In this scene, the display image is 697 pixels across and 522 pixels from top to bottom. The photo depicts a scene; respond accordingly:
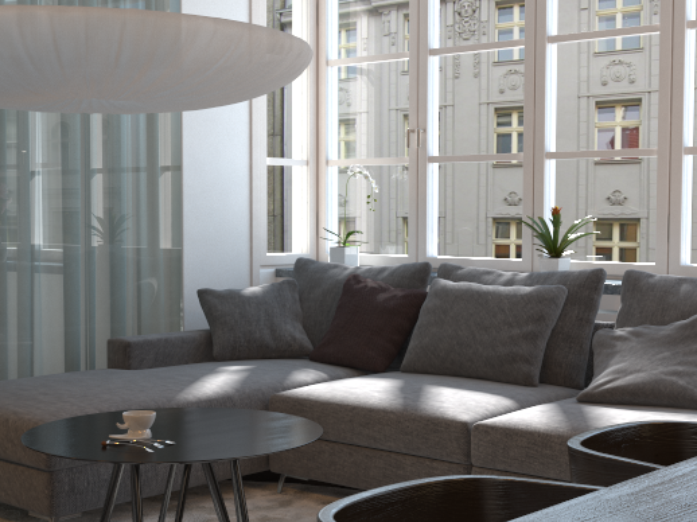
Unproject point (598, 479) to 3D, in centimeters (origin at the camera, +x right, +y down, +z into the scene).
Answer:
(44, 39, 209)

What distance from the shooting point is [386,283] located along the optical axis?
17.5 ft

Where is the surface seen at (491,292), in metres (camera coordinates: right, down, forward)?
(0.58, 0.13, 4.82)

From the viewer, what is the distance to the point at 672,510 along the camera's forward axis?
5.44 ft

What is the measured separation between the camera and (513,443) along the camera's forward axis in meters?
3.83

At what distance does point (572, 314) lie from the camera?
468 centimetres

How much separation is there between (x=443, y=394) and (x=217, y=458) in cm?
147

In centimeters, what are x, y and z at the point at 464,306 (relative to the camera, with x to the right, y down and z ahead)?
(48, 19, 486)

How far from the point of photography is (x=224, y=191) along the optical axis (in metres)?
5.96

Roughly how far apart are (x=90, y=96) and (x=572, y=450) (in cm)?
208

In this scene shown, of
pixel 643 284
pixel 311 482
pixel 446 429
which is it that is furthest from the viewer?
pixel 311 482

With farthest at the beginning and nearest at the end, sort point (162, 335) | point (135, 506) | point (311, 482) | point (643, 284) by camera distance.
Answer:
point (162, 335), point (311, 482), point (643, 284), point (135, 506)

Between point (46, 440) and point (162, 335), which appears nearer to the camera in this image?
point (46, 440)

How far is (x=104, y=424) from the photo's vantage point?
11.5 ft

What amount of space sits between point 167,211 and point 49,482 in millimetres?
2039

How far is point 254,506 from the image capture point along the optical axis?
4385mm

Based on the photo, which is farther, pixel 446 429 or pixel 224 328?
pixel 224 328

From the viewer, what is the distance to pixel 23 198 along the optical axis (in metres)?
5.11

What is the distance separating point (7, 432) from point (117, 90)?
4.10ft

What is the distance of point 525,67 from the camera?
18.2 feet

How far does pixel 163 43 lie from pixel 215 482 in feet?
4.02

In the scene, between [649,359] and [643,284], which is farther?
[643,284]

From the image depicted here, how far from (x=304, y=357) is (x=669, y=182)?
1813mm
